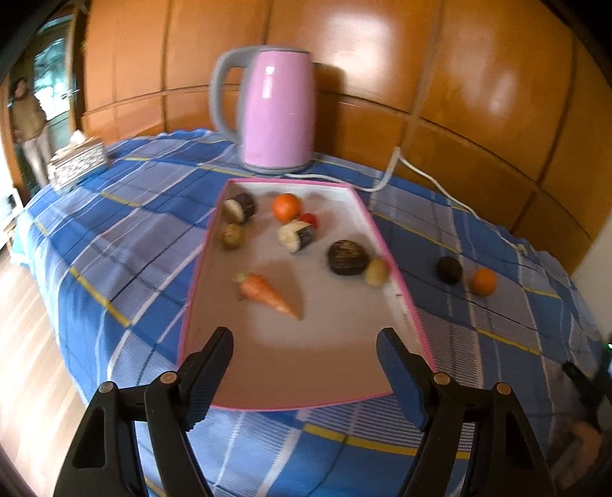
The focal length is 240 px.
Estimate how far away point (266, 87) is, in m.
0.30
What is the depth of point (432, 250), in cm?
32.8
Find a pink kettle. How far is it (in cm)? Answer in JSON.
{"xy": [272, 137], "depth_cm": 36.4}
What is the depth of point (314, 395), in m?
0.16
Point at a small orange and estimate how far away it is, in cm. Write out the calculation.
Position in the image: (285, 206)
Opposite edges: (273, 214), (299, 199)
Size in pixels = √((299 − 273)² + (214 − 199)²) = 30 px
Actual size ≈ 3.8 cm
Depth = focal length × actual size ÷ size in pixels = 240 × 3.8 ÷ 30 = 30.4 cm
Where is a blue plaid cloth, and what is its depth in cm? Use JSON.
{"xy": [111, 250], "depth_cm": 23.1}
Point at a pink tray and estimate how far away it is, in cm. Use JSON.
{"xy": [319, 359], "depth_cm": 18.3}
